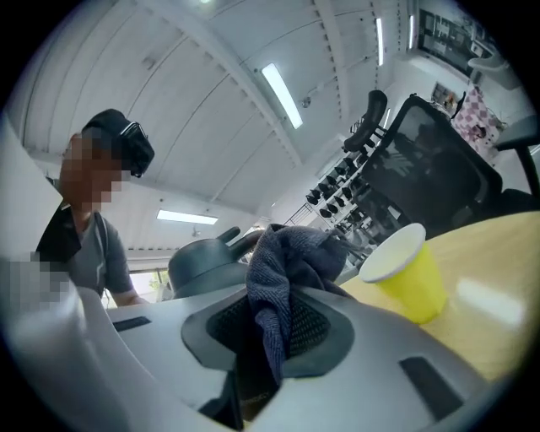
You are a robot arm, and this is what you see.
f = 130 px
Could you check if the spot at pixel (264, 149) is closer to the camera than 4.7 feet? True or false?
False.

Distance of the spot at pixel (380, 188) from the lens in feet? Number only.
1.8

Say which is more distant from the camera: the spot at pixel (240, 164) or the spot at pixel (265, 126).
spot at pixel (240, 164)

